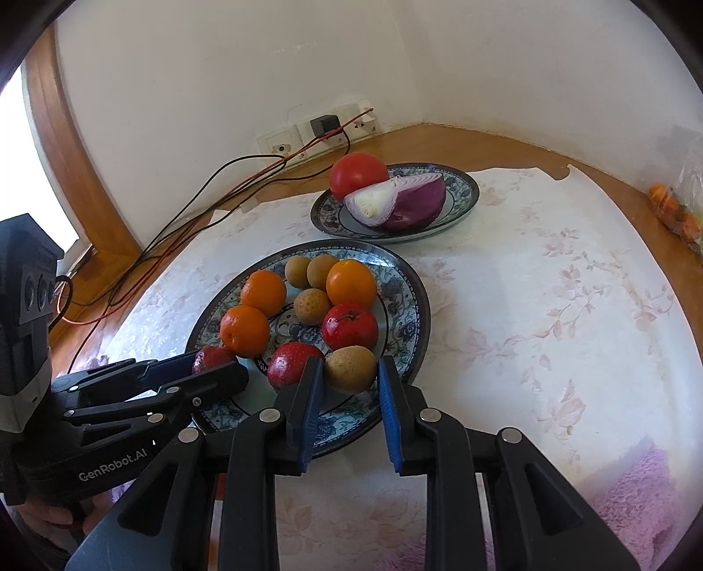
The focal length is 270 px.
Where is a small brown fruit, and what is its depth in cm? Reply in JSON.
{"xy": [350, 367], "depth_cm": 11.3}
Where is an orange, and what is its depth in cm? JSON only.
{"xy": [350, 280], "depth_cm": 16.1}
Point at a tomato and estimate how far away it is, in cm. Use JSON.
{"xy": [355, 171], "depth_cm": 25.6}
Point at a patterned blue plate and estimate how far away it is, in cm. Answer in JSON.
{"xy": [401, 306], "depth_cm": 16.6}
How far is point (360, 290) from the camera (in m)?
0.160
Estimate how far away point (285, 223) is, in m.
0.318
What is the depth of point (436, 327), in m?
0.158
